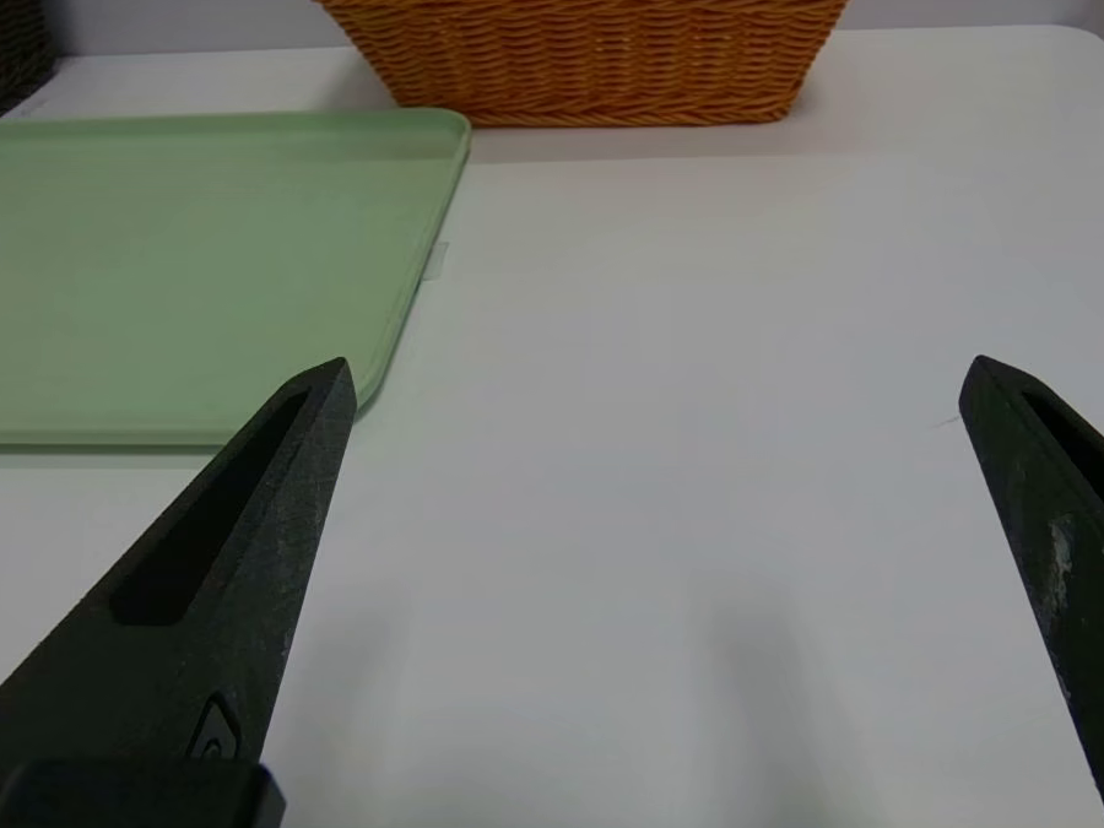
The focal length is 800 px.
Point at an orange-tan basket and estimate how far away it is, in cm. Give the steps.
Position in the image: (534, 48)
Edge pixels: (358, 48), (818, 48)
Apparent span = 818 - 358 = 460 px
True span ≈ 23.9 cm
Depth = focal length · true span / apparent span = 800 · 23.9 / 460 = 41.6 cm
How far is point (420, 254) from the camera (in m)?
0.349
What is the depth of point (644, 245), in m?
0.356
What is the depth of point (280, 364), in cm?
30.0
